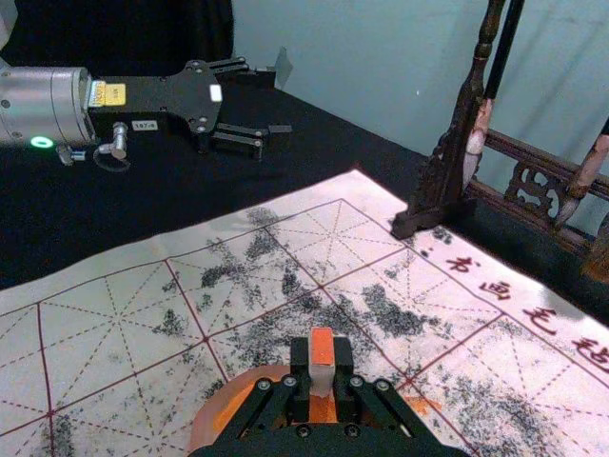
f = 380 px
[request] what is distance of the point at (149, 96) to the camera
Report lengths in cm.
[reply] 28.0 centimeters
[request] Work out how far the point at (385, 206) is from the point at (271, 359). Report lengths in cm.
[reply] 21.6 centimeters
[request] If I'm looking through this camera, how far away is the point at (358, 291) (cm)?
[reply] 30.0 centimeters
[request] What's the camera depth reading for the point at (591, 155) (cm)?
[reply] 22.5 centimeters
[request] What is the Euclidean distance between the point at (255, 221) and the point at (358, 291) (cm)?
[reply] 13.4 centimeters
